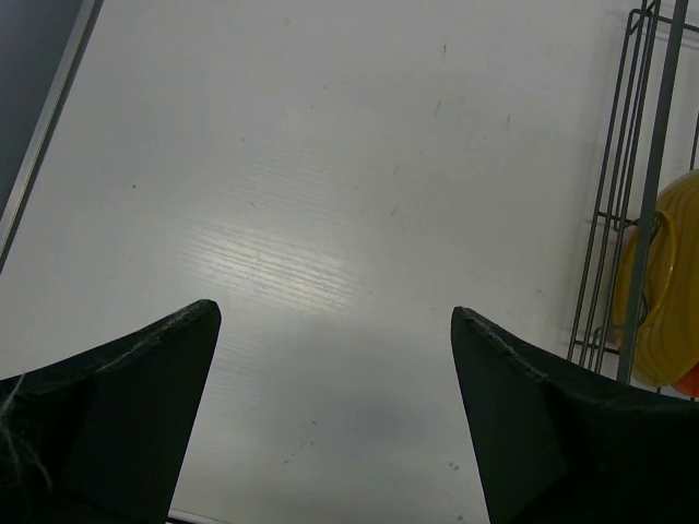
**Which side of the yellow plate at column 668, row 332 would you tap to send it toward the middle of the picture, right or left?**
right

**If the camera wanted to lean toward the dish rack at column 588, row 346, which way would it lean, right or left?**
right

